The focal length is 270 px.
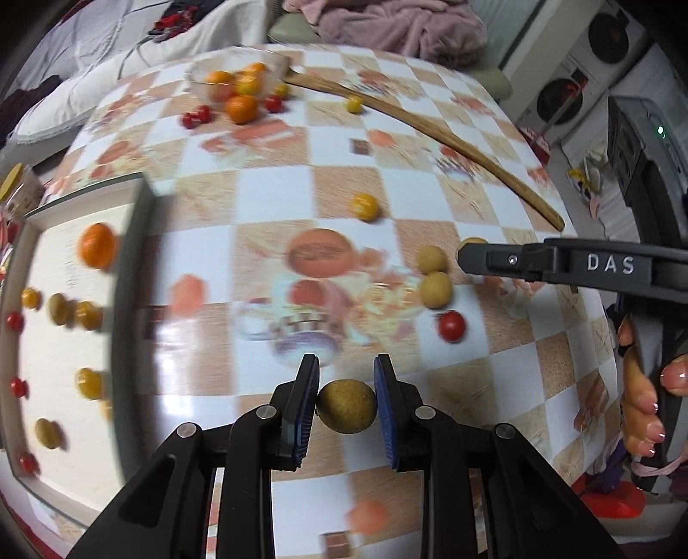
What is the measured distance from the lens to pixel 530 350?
0.674 ft

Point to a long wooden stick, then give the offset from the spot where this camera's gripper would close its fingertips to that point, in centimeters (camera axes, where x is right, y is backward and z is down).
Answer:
[430,129], offset (10.4, -14.1, -23.8)

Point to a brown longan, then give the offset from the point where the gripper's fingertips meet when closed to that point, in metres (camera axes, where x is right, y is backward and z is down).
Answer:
[346, 406], offset (0.000, 0.028, 0.012)

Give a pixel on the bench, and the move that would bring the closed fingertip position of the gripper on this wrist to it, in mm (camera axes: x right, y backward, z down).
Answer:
(495,379), offset (125, -59, 37)

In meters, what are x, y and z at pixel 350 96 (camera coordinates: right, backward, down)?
(0.005, -0.274, -0.256)

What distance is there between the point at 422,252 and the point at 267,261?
0.384 feet

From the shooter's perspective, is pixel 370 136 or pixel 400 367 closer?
pixel 400 367

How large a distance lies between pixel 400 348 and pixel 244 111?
0.272 meters

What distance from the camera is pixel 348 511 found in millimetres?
137

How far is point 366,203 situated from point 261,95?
203 mm

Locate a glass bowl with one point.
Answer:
(241, 73)

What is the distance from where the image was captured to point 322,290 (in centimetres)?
18.7

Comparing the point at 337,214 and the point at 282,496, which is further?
the point at 337,214

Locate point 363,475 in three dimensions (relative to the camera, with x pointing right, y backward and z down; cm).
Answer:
(1.1, -14.9, 12.3)

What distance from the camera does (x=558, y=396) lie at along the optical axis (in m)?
0.195

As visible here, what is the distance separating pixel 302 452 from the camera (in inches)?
2.88

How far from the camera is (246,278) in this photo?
0.180 meters

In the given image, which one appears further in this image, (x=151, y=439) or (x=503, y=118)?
(x=503, y=118)

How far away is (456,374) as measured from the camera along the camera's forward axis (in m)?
0.185

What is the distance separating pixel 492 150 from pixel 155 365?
46.3cm

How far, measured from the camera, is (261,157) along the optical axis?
21.9 cm
